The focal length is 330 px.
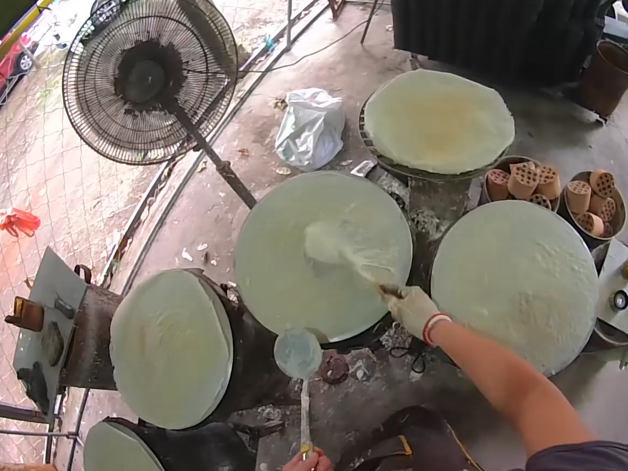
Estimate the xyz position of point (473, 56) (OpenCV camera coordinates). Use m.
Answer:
(0.937, -1.104, 1.646)

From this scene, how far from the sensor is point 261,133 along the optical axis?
6.760 ft

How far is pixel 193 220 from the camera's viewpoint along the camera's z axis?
1.855 m

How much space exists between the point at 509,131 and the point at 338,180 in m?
0.449

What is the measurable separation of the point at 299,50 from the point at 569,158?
2068mm

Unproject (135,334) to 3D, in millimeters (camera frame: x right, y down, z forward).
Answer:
(-460, 244, 734)

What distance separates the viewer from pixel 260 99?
86.64 inches

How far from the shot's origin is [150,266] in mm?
1815

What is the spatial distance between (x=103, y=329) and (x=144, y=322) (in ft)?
0.853

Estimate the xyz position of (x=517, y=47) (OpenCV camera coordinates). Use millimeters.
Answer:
(1129, -1102, 1420)

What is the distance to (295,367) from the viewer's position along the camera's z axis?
0.604m

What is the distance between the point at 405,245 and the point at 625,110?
246.4cm

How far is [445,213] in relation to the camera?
1.042m

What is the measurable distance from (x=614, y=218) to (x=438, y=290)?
1.033 m

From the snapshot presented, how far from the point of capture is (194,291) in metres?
0.735

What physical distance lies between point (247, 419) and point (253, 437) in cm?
29.8

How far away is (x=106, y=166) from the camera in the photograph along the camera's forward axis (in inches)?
103.40

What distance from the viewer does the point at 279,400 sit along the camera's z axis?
1.093 m
